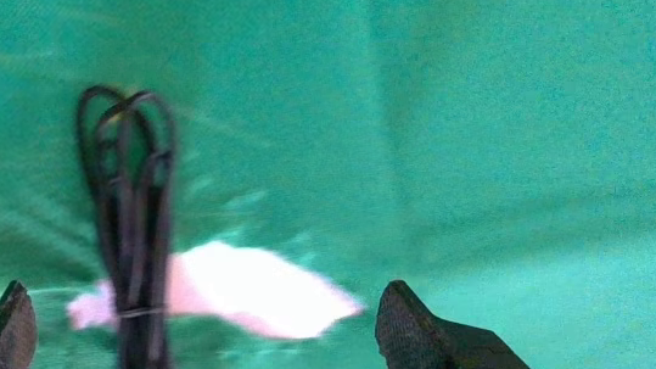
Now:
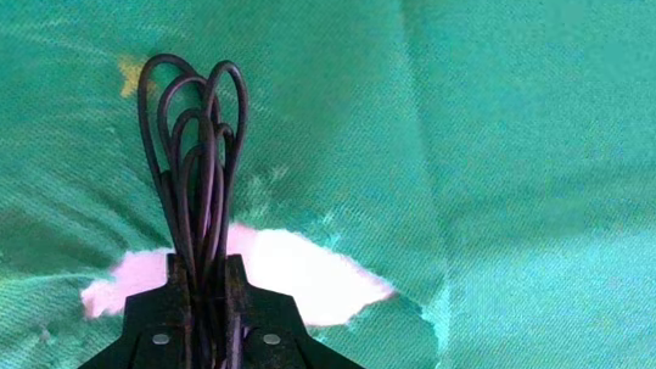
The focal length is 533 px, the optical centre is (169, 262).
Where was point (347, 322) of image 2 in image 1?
[318, 335]
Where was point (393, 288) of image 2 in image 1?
[361, 304]
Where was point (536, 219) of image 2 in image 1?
[499, 241]
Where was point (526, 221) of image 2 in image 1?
[489, 242]
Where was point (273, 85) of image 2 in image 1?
[251, 114]
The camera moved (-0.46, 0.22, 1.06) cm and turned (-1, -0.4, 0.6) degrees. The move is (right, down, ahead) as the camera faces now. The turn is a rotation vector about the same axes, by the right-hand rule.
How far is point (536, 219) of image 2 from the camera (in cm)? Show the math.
Match in image 1: (499, 241)
Lens distortion: small
Corrected for the turn = (499, 241) rotated by (1, 0.4, -0.6) degrees = (504, 228)
Shift in x = 504 - 536 = -32 px
Pixels from centre = 504 - 169 = 335 px
Depth = (focal length · move right - pixels from centre · move ahead) / shift = (533 · (-0.46) - 335 · 1.06) / (-32) = (-245.18 - 355.1) / (-32) = -600.28 / (-32) = 18.8 cm
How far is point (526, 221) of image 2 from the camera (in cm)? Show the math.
Match in image 1: (489, 242)
Lens distortion: small
Corrected for the turn = (489, 242) rotated by (1, 0.4, -0.6) degrees = (494, 229)
Shift in x = 494 - 526 = -32 px
Pixels from centre = 494 - 169 = 325 px
Depth = (focal length · move right - pixels from centre · move ahead) / shift = (533 · (-0.46) - 325 · 1.06) / (-32) = (-245.18 - 344.5) / (-32) = -589.68 / (-32) = 18.4 cm
